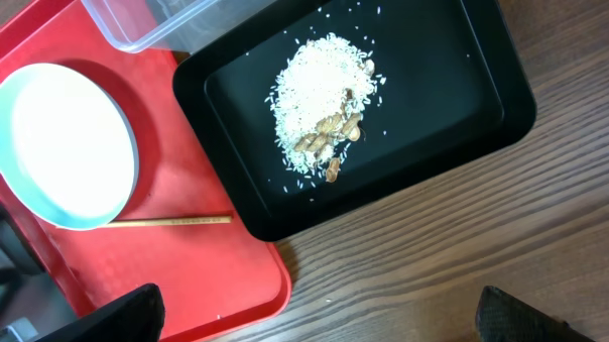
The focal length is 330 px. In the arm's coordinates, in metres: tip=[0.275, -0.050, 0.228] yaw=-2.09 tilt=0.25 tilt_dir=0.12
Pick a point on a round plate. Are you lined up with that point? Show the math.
Round plate: at (68, 144)
Where the gripper would land: (356, 163)
Error right in the picture ≈ -0.331 m
Error up in the picture ≈ 0.011 m
Picture right, in the arm's axes = (cos(yaw), sin(yaw)) = (cos(-2.09), sin(-2.09)) = (-0.496, -0.868)
Picture up, in the arm's axes = (-sin(yaw), cos(yaw)) = (0.868, -0.496)
Move = error right × picture right + error up × picture up = -0.331 × (-0.496, -0.868) + 0.011 × (0.868, -0.496) = (0.174, 0.282) m
New position = tip + move = (0.275, -0.050) + (0.174, 0.282) = (0.449, 0.232) m
Distance to move = √(0.174² + 0.282²) = 0.331 m
Lined up (within 0.02 m)? 0.331 ≥ 0.02, so no
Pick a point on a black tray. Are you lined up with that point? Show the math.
Black tray: at (456, 112)
Where the gripper would land: (356, 163)
Error right in the picture ≈ 0.087 m
Error up in the picture ≈ 0.050 m
Picture right, in the arm's axes = (cos(yaw), sin(yaw)) = (cos(-2.09), sin(-2.09)) = (-0.496, -0.868)
Picture up, in the arm's axes = (-sin(yaw), cos(yaw)) = (0.868, -0.496)
Move = error right × picture right + error up × picture up = 0.087 × (-0.496, -0.868) + 0.050 × (0.868, -0.496) = (0.000, -0.100) m
New position = tip + move = (0.275, -0.050) + (0.000, -0.100) = (0.275, -0.150) m
Distance to move = √(0.000² + (-0.100)²) = 0.100 m
Lined up (within 0.02 m)? 0.100 ≥ 0.02, so no
